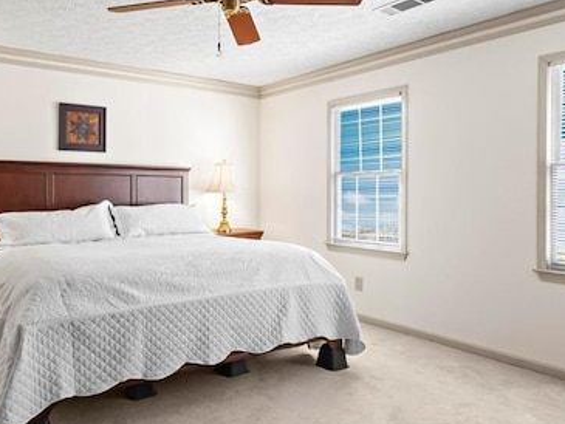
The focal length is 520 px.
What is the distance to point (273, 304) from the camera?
324 cm

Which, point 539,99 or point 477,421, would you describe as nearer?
point 477,421

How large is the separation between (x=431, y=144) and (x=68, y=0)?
2.92 metres

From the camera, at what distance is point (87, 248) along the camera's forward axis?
3.58 m

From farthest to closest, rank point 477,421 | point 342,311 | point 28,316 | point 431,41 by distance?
point 431,41, point 342,311, point 477,421, point 28,316

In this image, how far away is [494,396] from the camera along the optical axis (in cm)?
318

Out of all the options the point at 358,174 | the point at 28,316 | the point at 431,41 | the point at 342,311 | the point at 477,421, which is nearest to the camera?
the point at 28,316

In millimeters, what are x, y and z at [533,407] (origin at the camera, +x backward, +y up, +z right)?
(-3043, -1070, 1364)

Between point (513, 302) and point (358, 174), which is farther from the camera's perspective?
point (358, 174)

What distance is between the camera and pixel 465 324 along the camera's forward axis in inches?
162

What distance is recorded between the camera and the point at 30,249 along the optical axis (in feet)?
11.6

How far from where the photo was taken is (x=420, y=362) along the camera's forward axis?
377 centimetres

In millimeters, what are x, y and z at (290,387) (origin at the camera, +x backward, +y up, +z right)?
(-3202, -1053, 37)

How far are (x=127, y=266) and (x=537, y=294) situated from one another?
2.70 meters

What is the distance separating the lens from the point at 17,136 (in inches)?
173

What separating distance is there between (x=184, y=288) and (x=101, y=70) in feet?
9.39

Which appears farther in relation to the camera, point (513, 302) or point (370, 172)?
point (370, 172)

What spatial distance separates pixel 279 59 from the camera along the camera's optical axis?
479 cm

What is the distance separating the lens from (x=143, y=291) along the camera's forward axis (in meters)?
2.75

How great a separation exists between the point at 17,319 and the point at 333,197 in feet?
11.3

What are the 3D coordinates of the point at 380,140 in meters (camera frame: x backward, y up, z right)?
(-4.83, 0.66, 0.87)

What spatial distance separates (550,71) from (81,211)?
144 inches

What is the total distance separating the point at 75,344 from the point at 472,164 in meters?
3.06
